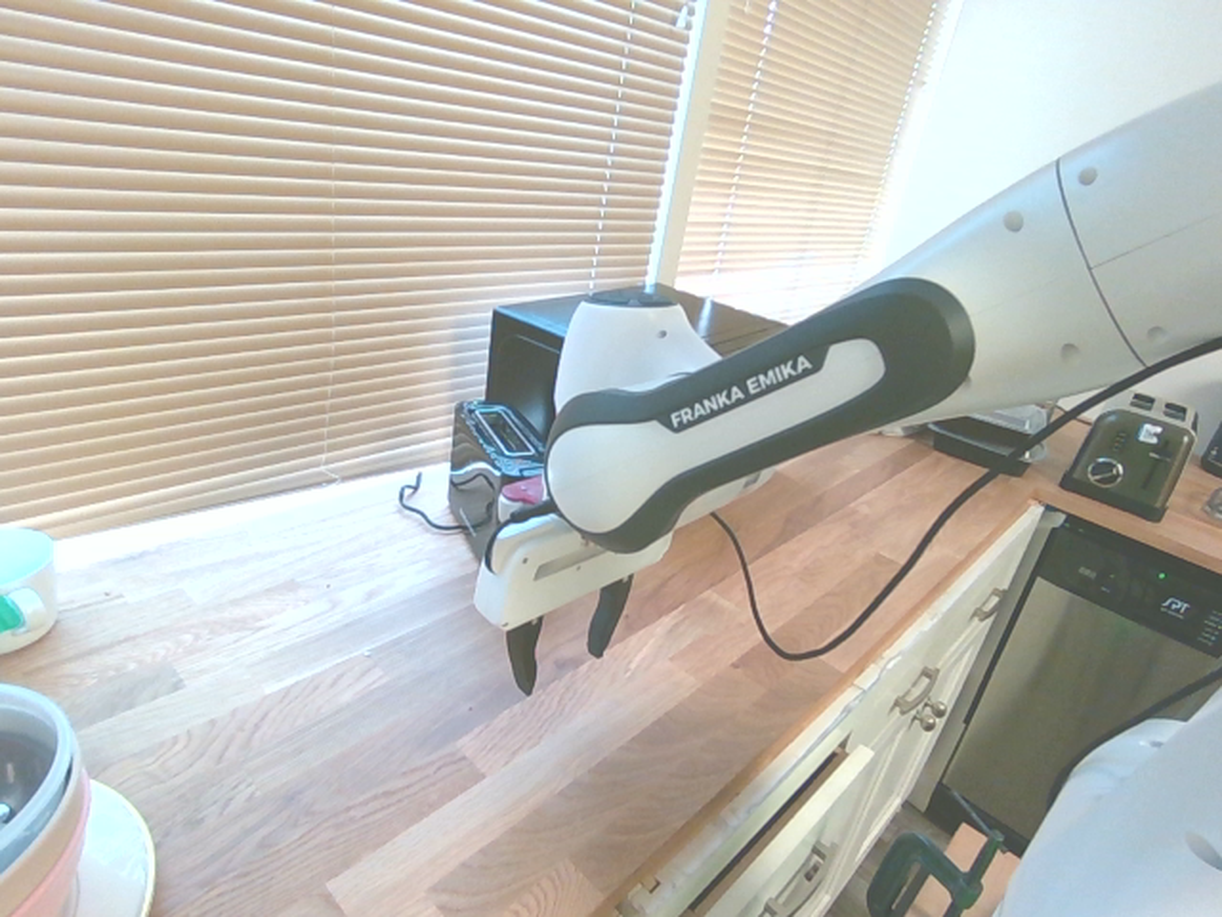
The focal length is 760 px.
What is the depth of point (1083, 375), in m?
0.349
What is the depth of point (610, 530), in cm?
44.5
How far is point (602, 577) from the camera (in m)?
0.648
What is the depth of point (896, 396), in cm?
35.1
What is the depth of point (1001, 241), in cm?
34.3
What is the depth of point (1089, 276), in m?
0.323
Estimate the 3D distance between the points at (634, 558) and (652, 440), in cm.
27.1
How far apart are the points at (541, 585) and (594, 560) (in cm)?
5.7
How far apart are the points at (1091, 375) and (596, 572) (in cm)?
39.4
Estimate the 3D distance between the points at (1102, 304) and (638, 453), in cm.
22.6
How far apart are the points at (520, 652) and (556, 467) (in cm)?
24.6
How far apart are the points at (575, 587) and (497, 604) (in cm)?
7.9
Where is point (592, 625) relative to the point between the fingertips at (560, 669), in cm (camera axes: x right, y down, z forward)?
2.9, -3.6, 1.9
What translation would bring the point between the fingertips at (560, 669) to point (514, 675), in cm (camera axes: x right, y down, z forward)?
-3.8, -0.4, -3.3
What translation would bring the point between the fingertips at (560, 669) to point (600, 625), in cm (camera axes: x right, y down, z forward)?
3.6, -3.8, 1.1
